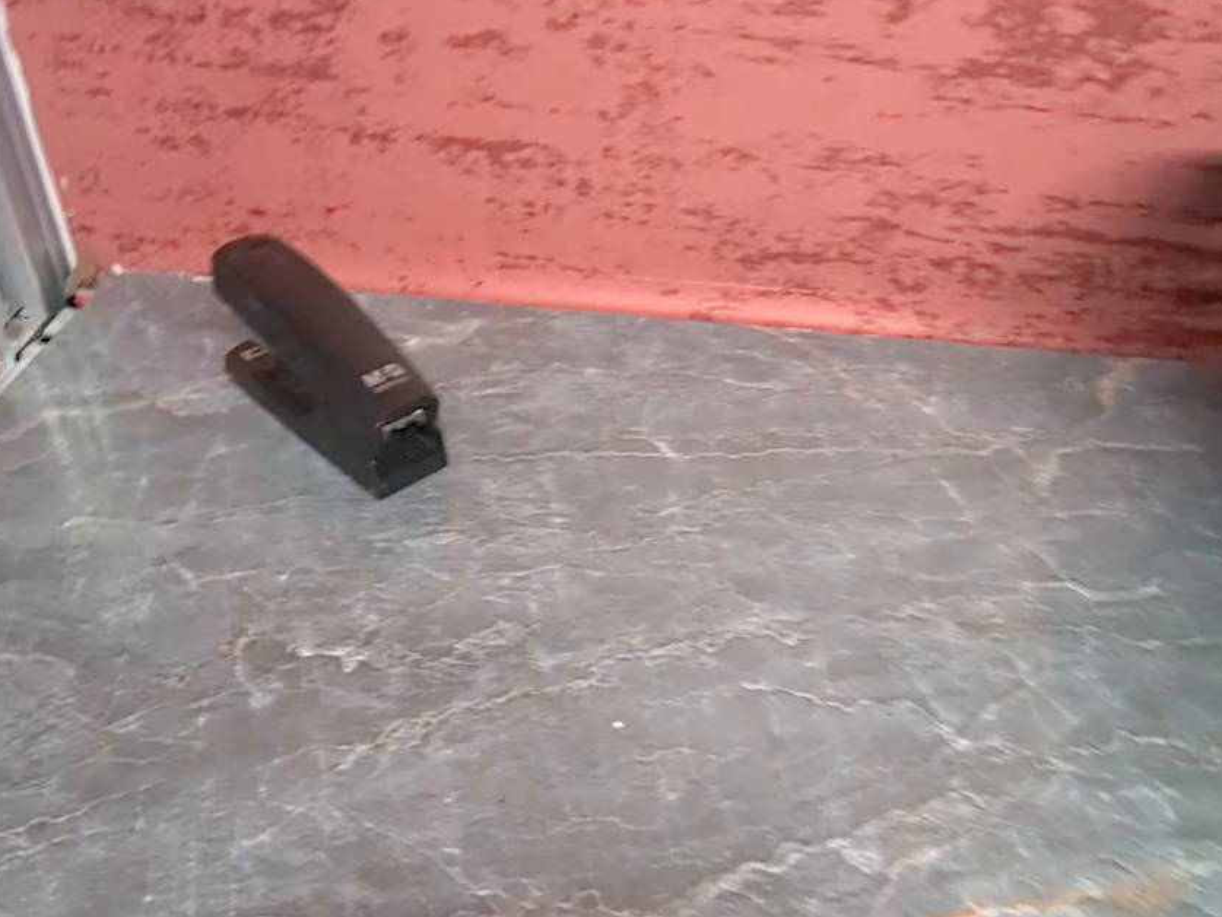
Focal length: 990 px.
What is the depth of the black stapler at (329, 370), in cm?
34.6
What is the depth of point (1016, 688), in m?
0.28
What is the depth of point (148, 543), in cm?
30.6
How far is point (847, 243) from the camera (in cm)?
43.0
